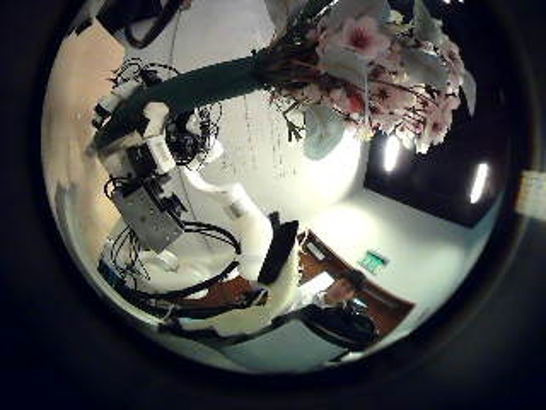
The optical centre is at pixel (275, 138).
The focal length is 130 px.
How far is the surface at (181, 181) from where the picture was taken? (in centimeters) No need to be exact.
Maybe 90 centimetres.

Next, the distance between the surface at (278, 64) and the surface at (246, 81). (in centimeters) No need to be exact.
That's roughly 3 centimetres.

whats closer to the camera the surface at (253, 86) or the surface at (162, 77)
The surface at (253, 86) is closer to the camera.

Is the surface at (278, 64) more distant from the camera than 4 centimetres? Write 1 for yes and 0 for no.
1

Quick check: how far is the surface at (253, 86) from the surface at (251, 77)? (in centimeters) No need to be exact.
Roughly 1 centimetre.

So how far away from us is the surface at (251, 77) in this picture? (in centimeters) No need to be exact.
Looks like 10 centimetres.

